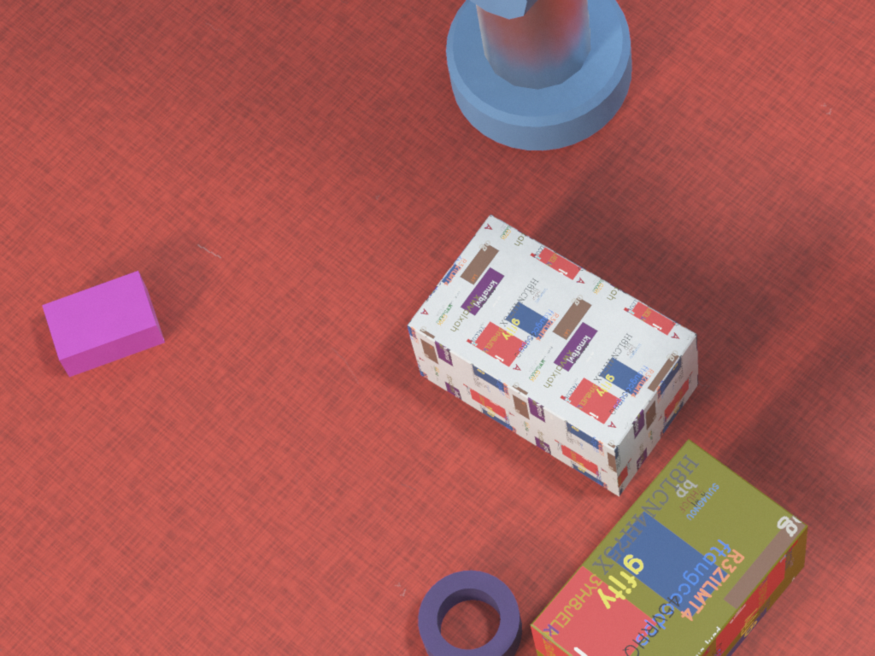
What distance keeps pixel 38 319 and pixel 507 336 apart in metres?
0.275

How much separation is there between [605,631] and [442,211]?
282mm

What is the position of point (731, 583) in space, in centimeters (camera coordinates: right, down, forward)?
(14.1, 12.3, 120.3)

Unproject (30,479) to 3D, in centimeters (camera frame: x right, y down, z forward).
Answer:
(-21.6, 8.0, 133.1)

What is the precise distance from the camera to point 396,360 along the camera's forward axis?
1338 millimetres

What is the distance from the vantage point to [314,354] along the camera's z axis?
1.344 meters

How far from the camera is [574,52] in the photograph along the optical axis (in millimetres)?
1339

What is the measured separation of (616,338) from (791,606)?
0.161 meters

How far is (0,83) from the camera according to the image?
1.435 m

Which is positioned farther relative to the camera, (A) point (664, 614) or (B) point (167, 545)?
(B) point (167, 545)

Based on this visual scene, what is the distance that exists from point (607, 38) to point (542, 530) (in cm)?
27.5

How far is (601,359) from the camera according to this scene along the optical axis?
1.254 m

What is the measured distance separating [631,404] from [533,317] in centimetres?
6.9

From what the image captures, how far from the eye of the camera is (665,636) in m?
1.195

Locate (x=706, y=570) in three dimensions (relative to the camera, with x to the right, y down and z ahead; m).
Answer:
(0.129, 0.116, 1.207)

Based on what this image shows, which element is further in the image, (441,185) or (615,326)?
(441,185)

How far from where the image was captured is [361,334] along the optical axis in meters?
1.346

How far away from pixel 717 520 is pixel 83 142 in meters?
0.436

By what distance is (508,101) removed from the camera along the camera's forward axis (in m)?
1.355

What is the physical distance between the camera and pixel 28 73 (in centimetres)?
143.6

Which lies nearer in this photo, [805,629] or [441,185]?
[805,629]
